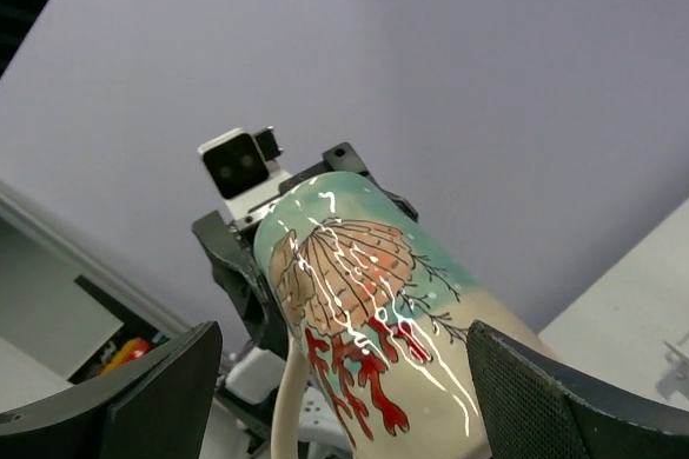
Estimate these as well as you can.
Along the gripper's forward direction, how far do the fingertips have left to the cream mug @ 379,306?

Approx. 1.8 cm

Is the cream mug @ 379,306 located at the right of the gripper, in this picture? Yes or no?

Yes

